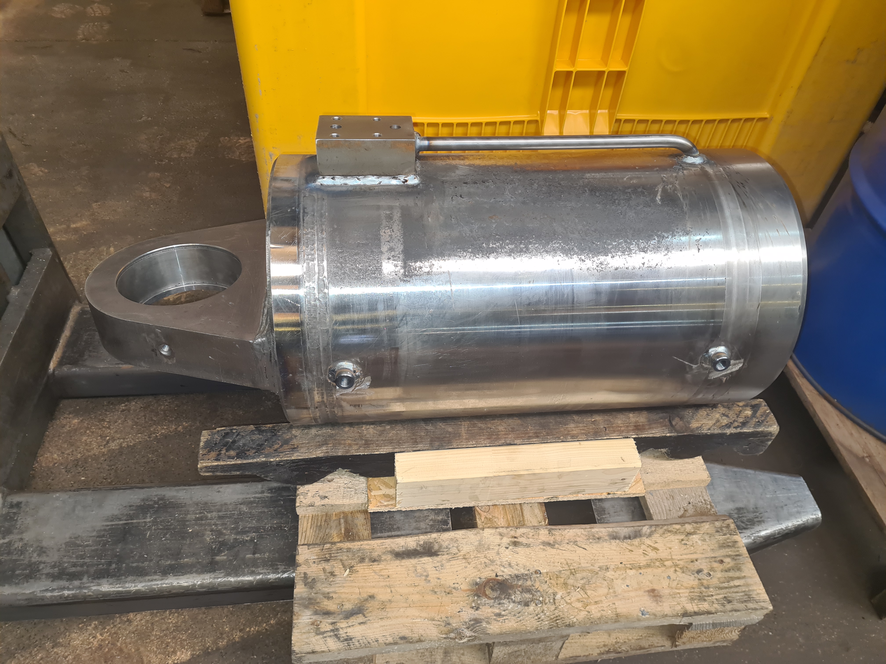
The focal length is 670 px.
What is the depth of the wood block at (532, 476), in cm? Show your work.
Opposite edges: (396, 482), (640, 465)
Actual size ~ 34.4 cm
Size in the image = sqrt((640 - 396)**2 + (482 - 465)**2) = 245 px
Distance from the camera = focal length * actual size / size in the image = 670 * 34.4 / 245 = 94.1 cm
